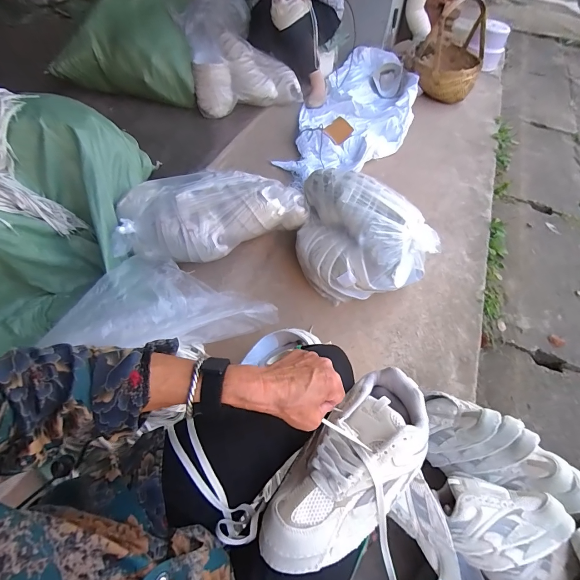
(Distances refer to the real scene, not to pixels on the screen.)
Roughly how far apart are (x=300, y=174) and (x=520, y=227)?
0.86m

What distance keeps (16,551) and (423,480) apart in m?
0.61

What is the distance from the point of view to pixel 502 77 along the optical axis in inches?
80.28

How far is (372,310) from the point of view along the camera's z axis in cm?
95.7

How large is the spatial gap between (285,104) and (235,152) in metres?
0.43

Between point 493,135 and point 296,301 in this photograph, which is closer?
point 296,301

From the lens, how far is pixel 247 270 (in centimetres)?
98.9

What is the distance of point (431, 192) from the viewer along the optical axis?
4.236ft

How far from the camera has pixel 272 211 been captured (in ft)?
2.94

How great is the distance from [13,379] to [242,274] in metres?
0.75

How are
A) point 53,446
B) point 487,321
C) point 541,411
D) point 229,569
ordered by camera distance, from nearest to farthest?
point 53,446
point 229,569
point 541,411
point 487,321

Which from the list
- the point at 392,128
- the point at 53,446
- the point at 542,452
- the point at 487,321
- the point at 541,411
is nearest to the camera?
the point at 53,446

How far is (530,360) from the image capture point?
91.6cm

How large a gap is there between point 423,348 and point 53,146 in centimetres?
114.4

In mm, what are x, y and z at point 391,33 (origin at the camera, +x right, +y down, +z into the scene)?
(600, -1518, 1919)

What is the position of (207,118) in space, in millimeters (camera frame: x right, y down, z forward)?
(-408, -842, 1593)

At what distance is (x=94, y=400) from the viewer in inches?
10.83

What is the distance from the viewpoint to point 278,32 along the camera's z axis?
156.5cm

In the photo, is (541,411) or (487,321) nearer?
(541,411)

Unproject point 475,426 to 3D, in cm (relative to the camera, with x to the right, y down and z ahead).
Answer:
(37.4, 27.5, 65.3)

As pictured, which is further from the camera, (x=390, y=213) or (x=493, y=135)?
(x=493, y=135)

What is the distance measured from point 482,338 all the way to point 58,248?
122.0 centimetres

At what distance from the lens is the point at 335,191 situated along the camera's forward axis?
89.5 centimetres
